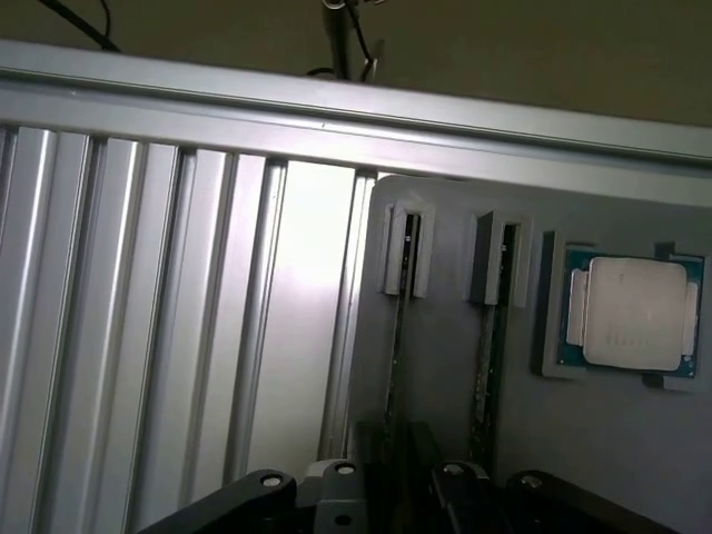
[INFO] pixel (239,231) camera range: 19 centimetres.
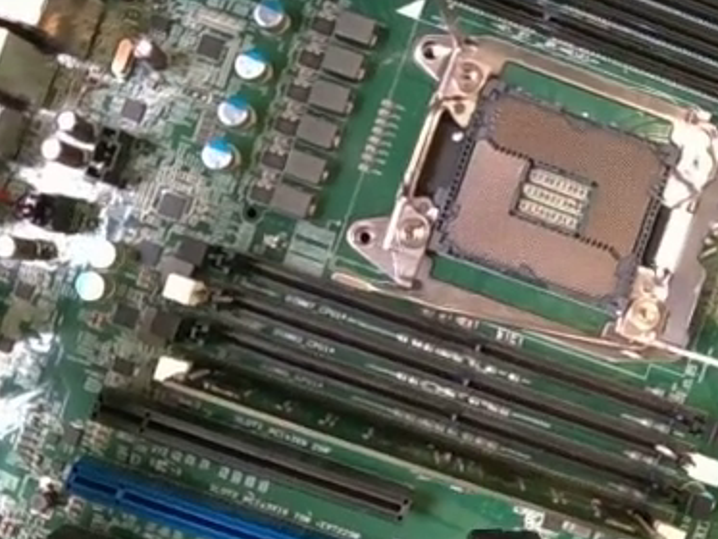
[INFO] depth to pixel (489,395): 21 centimetres.
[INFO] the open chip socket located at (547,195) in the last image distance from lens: 21 centimetres.
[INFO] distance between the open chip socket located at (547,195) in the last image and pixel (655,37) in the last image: 6 centimetres.
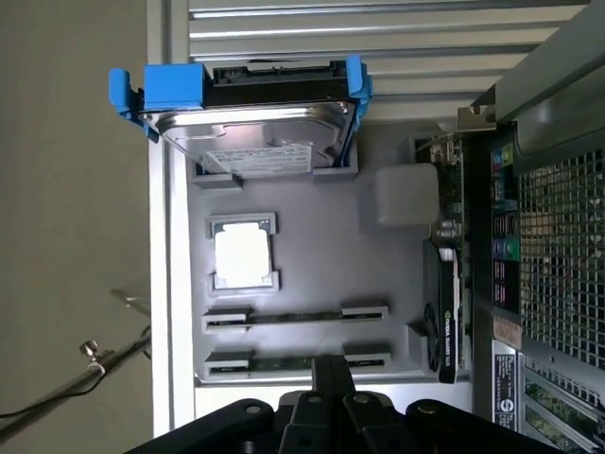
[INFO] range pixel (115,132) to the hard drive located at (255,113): 121 centimetres.
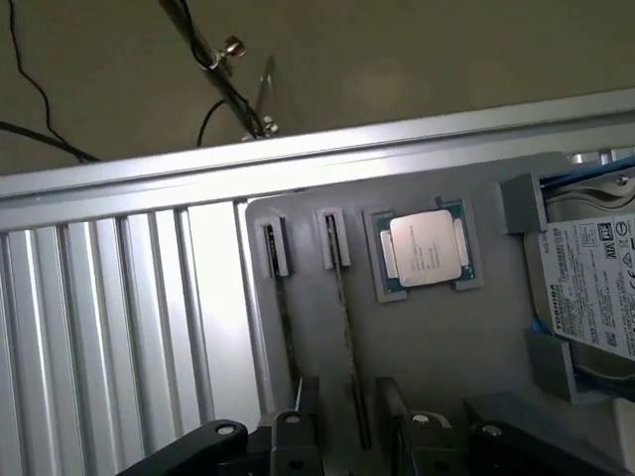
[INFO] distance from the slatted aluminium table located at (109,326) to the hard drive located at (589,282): 28 centimetres.
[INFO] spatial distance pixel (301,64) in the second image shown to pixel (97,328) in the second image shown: 9 centimetres.
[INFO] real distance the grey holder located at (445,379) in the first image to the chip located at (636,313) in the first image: 8 centimetres.
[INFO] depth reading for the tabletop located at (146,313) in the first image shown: 19 centimetres.
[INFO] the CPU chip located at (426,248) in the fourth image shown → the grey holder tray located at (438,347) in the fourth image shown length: 6 centimetres.
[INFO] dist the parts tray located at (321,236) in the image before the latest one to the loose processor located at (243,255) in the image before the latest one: 7 centimetres.
